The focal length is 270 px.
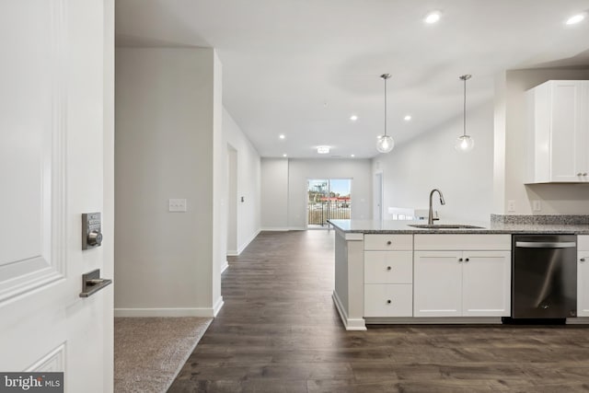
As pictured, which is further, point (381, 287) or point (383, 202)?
point (383, 202)

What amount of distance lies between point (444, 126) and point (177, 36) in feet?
16.6

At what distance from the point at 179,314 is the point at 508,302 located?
10.5 feet

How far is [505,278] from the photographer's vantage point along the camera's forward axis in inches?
100

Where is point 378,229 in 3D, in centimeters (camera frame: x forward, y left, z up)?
(254, -79, -31)

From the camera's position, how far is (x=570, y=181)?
2.77 metres

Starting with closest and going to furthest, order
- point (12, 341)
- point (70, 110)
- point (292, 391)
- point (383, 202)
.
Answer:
point (12, 341), point (70, 110), point (292, 391), point (383, 202)

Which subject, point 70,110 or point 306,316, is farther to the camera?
point 306,316

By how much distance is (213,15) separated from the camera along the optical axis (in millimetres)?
2229

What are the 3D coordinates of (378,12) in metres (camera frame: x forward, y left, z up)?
(2.17, -0.68, 1.48)

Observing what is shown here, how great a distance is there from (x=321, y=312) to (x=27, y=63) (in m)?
2.84

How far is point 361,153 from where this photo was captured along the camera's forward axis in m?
9.02

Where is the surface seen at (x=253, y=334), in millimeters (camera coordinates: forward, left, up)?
(2379, 361, -1217)

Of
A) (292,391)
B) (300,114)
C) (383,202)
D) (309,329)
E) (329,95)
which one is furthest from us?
(383,202)

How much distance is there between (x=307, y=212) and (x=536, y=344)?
8047 millimetres

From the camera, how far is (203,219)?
8.97ft

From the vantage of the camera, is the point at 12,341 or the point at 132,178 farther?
the point at 132,178

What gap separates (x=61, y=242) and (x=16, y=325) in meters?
0.21

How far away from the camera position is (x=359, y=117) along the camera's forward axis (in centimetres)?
506

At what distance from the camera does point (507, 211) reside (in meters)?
3.06

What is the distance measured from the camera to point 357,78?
3.39 metres

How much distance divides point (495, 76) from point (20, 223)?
427 cm

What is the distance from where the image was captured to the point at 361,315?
2.50m
